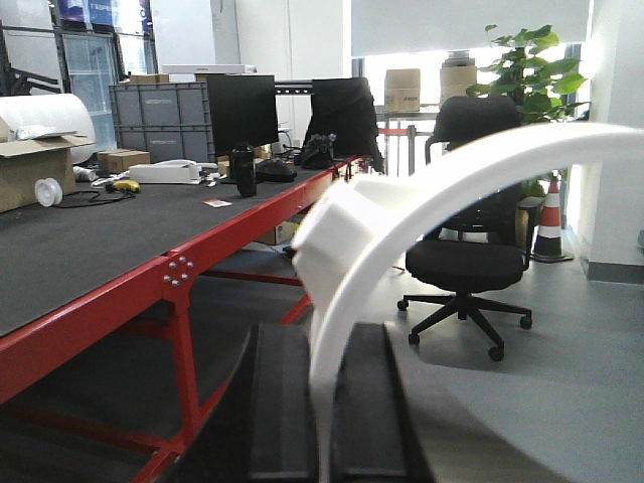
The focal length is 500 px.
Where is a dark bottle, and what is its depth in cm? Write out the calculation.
Position in the image: (243, 156)
Edge pixels: (240, 144), (245, 196)
Span in pixels = √((245 − 240)² + (196 − 144)²) = 52 px
Actual span ≈ 19.9 cm
Depth = focal length × actual span ÷ span in pixels = 500 × 19.9 ÷ 52 = 191.3 cm
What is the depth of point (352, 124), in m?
2.786
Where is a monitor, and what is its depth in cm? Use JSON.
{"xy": [243, 100], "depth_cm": 212.9}
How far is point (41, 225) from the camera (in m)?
1.657
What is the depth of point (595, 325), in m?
2.394
